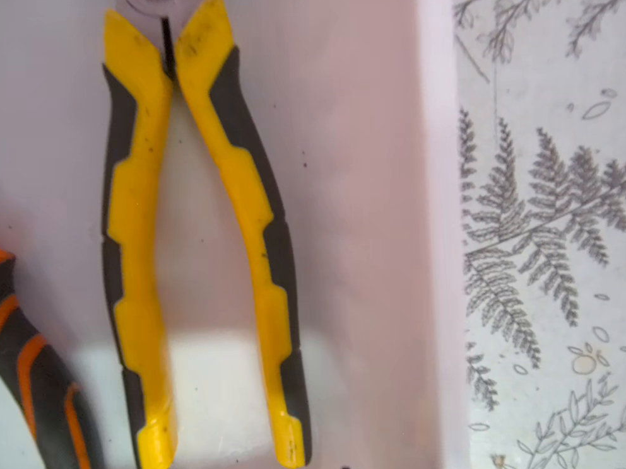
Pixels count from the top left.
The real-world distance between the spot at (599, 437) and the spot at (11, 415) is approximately 7.3 inches.
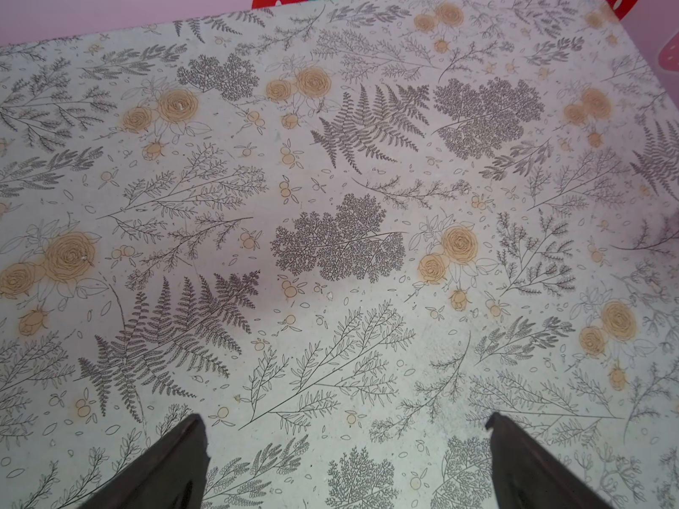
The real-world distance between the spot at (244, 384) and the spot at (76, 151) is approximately 10.6 inches.
